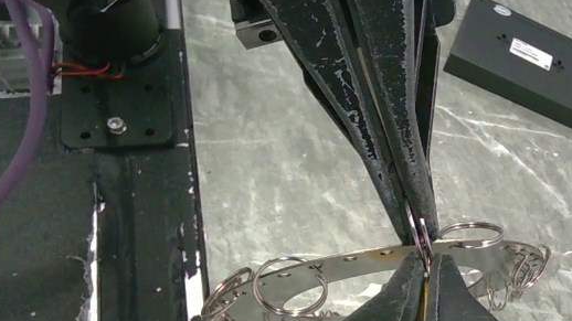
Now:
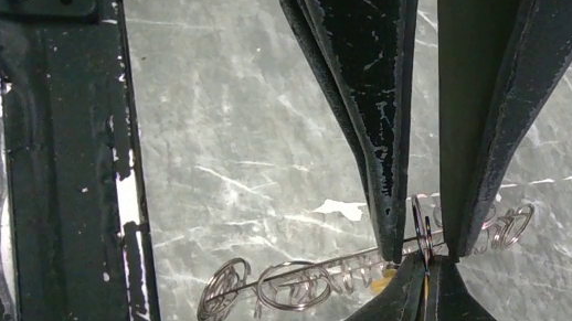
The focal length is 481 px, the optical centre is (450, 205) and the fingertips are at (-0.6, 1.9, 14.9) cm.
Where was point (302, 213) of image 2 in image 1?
[348, 298]
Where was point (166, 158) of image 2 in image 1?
[227, 256]
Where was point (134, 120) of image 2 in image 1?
[200, 225]
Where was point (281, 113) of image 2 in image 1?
[325, 208]
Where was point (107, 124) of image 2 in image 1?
[179, 230]
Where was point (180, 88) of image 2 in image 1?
[239, 194]
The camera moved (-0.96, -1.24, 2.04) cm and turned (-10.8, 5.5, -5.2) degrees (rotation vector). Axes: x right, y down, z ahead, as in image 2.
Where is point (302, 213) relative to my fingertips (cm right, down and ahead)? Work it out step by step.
Same point in image 1: (348, 298)
Lens distortion: small
With the camera's turn undone = (348, 298) rotated by (10.8, -5.5, 5.2) degrees = (297, 196)
Parallax in y = 196 - 213 = -17 px
Pixels from centre = 196 - 205 = -9 px
Depth = (focal length * move down - pixels from centre * move ahead) / parallax = (481 * (-1.24) - (-9) * 2.04) / (-17) = (-596.44 - (-18.36)) / (-17) = -578.08 / (-17) = 34.0 cm
Right of the camera = (x - centre x) * depth / focal length = (302 - 450) * 34.0 / 481 = -10.5 cm
Down from the camera = (y - centre y) * depth / focal length = (213 - 205) * 34.0 / 481 = 0.6 cm
Offset = (right, down, depth) - fingertips = (-10.5, 0.6, 34.0) - (-0.6, 1.9, 14.9) = (-9.9, -1.3, 19.1) cm
If I closed now, would that point be between the fingertips? no
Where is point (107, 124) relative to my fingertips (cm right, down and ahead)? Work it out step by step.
Same point in image 1: (179, 230)
Lens distortion: small, but the point shifts too little to triangulate reliably
Depth: about 29.7 cm
Right of the camera: about -21.5 cm
Down from the camera: about -5.1 cm
Offset = (right, down, depth) - fingertips = (-21.5, -5.1, 29.7) - (-0.6, 1.9, 14.9) = (-20.9, -7.0, 14.8) cm
If I closed now, would that point be between the fingertips? no
